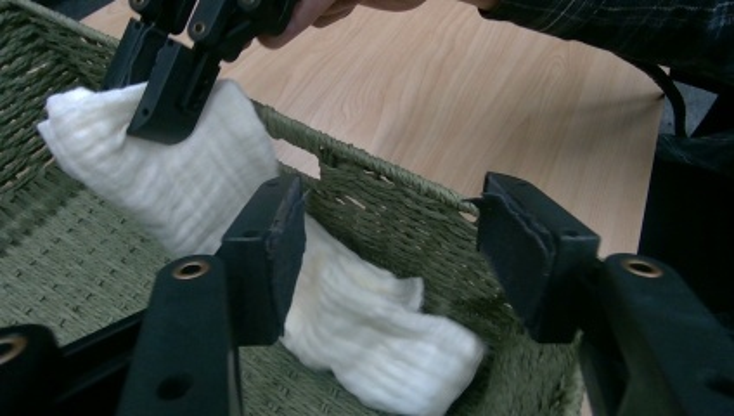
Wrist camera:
- What is the depth value of pixel (544,115)?
A) 0.38 m
B) 0.68 m
C) 1.23 m
D) 0.21 m
- A
- Which one is closer to the lens, pixel (283,292) or pixel (89,54), in this image?
A) pixel (89,54)
B) pixel (283,292)
- B
- Work out how far pixel (383,66) is from the camera's viewpoint.
A) 0.41 m
B) 0.20 m
- A
- Judging by depth only, is pixel (457,370) nearer to the viewer than pixel (149,207)?
A) No
B) Yes
- A
